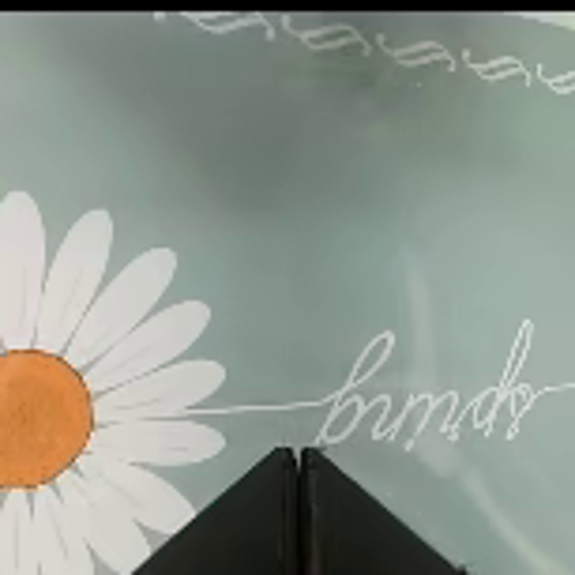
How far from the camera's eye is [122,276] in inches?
9.98

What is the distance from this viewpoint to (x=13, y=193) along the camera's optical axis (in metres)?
0.238

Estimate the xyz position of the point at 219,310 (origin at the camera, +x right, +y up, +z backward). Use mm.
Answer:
(-20, -7, -269)

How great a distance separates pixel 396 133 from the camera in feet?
0.972

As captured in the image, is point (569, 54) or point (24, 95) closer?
point (24, 95)

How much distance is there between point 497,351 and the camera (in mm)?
325

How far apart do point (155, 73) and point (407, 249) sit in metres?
0.101

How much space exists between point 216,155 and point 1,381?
0.287 feet

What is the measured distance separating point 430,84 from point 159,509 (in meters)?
0.162

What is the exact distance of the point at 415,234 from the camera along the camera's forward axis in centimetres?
30.3

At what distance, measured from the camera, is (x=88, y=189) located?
0.247 m

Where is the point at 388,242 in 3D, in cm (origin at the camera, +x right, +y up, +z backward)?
(3.3, 1.5, -29.8)

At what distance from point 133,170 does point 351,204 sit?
0.073 metres

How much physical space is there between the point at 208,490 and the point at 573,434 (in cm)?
15.5

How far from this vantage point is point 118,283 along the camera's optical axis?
25.3 cm

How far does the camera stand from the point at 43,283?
0.797ft

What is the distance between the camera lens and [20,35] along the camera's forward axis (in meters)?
0.236

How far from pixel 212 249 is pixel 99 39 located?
65mm

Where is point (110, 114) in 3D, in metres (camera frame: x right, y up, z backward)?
(-0.048, 0.047, -0.249)
